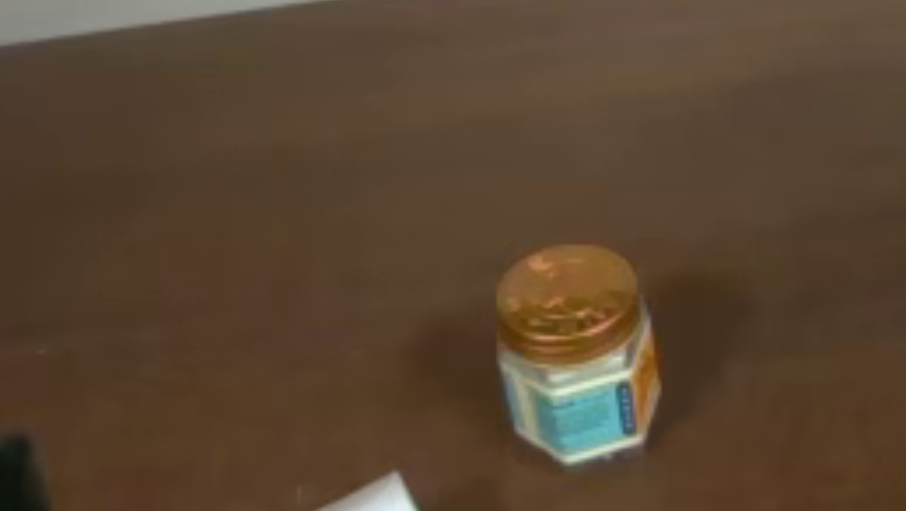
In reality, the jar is 4.3 centimetres wide.
